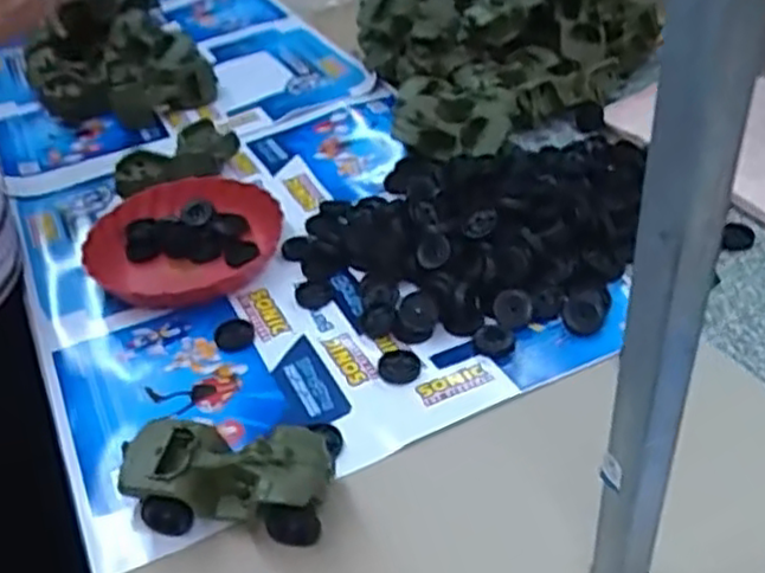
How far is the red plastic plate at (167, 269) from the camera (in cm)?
102.8
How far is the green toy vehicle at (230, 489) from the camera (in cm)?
70.8
